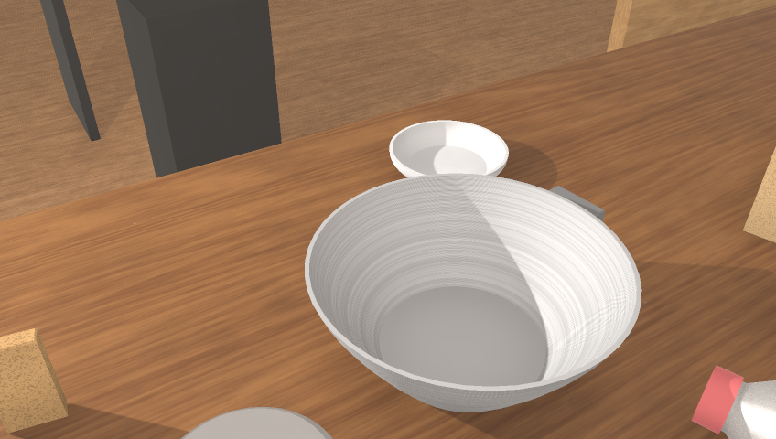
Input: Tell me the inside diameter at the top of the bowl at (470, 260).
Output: 171mm.
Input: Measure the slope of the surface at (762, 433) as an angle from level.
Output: 65 deg.
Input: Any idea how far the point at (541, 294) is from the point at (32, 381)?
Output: 282mm.
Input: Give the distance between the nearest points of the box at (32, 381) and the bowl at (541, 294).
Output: 130mm.
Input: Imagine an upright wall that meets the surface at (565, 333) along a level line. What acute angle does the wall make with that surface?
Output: 35 deg.
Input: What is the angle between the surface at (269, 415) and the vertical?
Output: 90 deg.
